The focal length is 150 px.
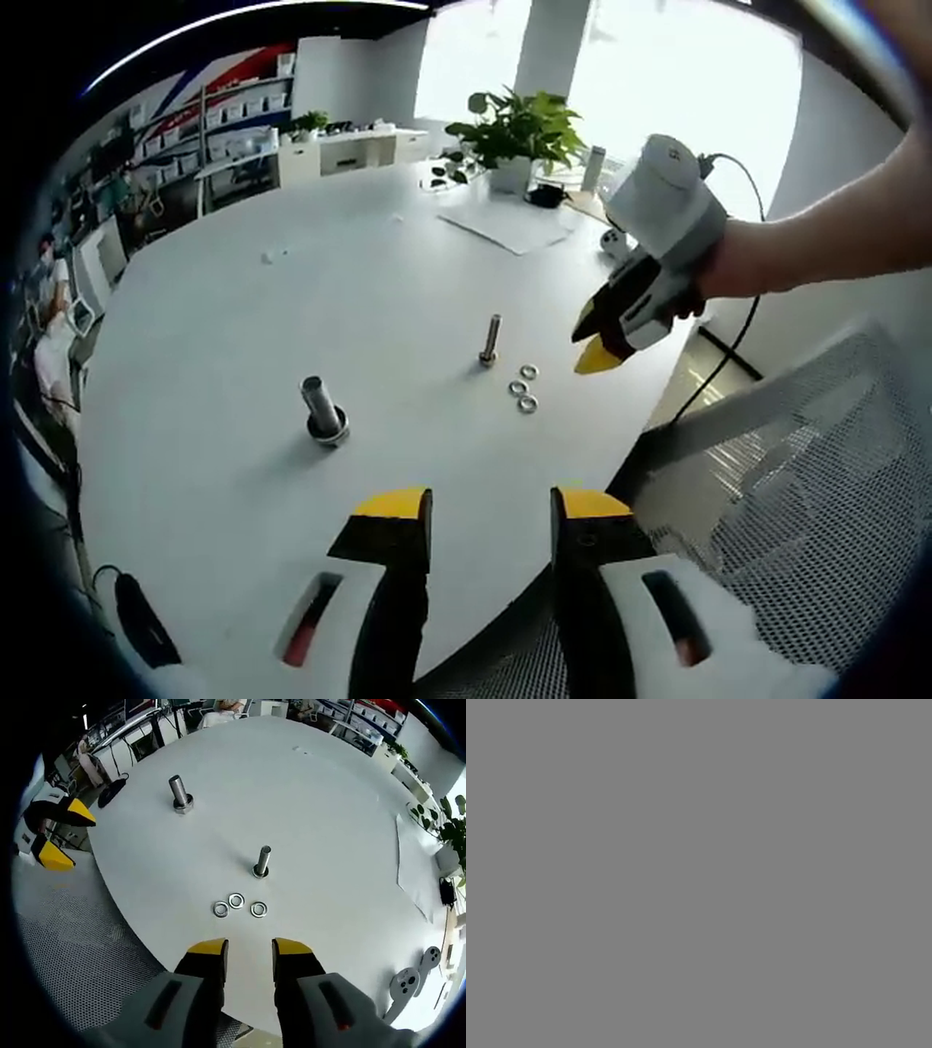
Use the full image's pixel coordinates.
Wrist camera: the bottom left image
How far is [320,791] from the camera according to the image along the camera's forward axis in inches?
10.37

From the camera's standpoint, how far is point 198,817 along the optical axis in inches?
9.04

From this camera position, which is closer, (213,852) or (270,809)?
(213,852)

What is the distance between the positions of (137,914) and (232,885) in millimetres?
144

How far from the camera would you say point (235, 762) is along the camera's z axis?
11.75 inches

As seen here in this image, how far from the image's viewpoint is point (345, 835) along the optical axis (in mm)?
221

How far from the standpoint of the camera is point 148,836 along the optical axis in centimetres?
21.8

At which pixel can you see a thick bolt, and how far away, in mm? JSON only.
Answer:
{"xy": [179, 794], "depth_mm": 200}

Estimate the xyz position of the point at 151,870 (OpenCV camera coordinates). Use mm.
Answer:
(-136, -1, 195)

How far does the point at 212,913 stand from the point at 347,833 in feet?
0.836

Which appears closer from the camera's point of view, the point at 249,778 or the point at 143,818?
the point at 143,818

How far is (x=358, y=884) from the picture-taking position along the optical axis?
0.189 m

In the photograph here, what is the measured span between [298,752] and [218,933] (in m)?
0.508

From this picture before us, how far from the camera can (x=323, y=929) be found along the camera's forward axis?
16.8cm

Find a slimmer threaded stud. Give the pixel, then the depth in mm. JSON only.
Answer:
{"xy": [261, 861], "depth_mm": 159}

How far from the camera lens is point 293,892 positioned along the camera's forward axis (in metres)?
0.186

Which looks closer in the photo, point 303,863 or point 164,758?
point 303,863

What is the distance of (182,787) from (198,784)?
0.277 feet

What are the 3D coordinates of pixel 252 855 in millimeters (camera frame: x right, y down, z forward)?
(12, -23, 205)
